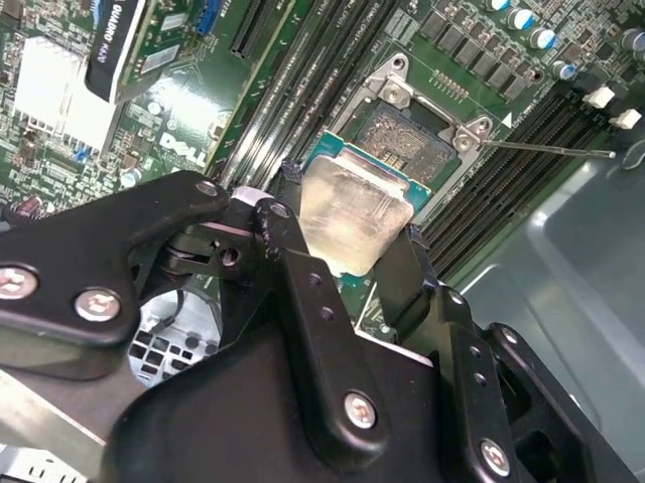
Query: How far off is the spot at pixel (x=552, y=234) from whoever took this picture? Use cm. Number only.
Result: 22
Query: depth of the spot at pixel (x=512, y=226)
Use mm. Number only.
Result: 241
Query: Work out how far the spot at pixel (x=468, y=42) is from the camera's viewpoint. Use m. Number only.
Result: 0.18
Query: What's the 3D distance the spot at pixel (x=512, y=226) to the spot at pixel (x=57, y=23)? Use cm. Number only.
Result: 26
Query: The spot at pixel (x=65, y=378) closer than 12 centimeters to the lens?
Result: Yes.
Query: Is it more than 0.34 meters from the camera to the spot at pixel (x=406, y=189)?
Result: No.
